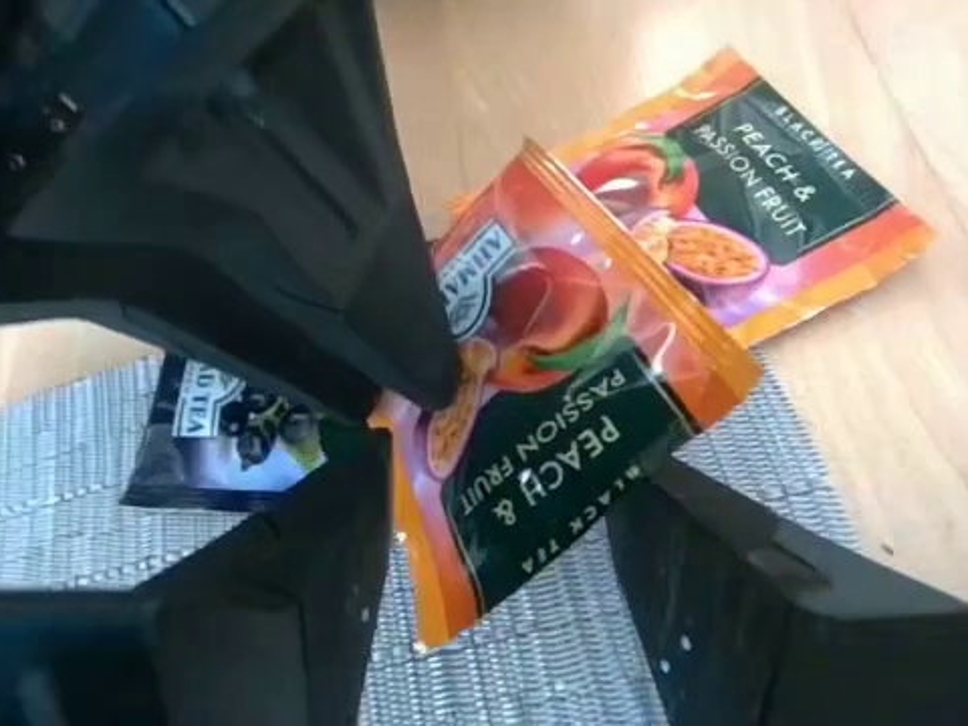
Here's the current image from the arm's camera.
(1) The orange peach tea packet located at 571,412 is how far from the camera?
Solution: 101 mm
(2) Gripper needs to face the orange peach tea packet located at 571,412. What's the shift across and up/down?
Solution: Right by 10 mm; up by 13 mm
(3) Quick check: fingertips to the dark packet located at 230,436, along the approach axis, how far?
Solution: 41 mm
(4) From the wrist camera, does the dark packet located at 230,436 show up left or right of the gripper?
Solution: Left
